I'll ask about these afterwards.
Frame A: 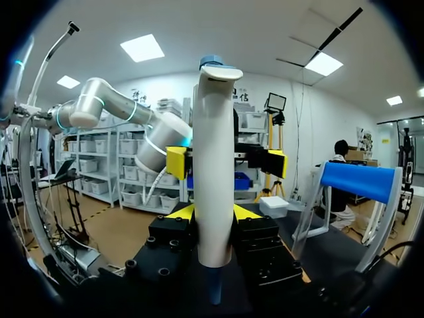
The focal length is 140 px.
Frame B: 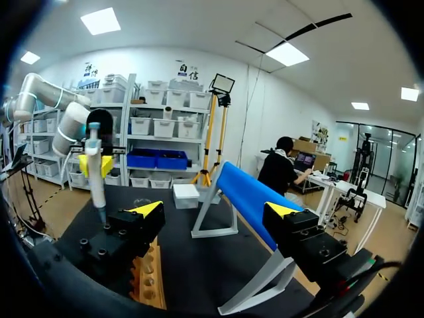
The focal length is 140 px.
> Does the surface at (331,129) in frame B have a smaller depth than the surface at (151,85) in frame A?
No.
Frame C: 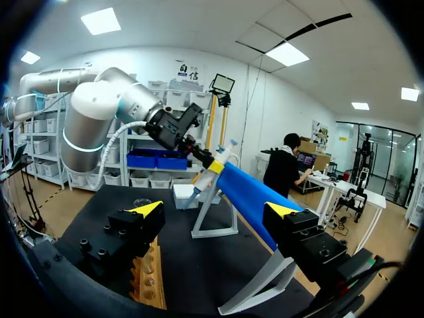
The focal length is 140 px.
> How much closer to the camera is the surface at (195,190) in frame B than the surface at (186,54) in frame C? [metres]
1.41
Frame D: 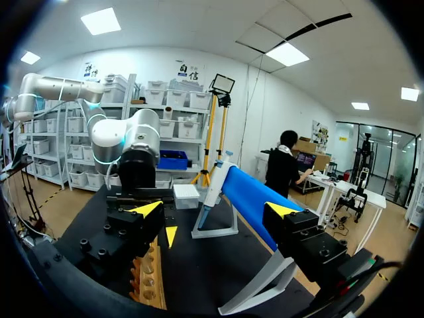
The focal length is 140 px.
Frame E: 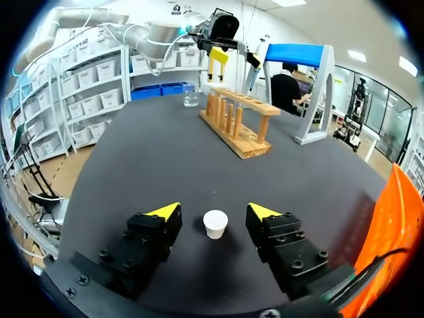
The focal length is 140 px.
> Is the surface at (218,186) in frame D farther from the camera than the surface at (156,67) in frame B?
No.
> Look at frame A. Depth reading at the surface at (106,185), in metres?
2.20
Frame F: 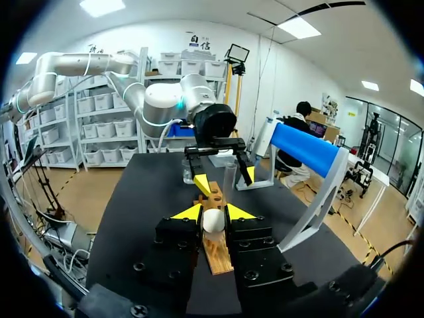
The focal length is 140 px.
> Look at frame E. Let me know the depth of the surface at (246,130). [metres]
0.30
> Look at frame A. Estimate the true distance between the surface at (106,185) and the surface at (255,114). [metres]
3.07
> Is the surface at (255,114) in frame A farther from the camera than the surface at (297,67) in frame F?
No.
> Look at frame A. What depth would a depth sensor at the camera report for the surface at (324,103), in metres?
2.35
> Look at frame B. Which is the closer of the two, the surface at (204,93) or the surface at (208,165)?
surface at (204,93)
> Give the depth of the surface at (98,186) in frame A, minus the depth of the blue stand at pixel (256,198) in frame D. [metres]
1.76
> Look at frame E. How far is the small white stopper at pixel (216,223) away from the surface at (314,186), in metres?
0.17
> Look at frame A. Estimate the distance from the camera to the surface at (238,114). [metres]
1.91
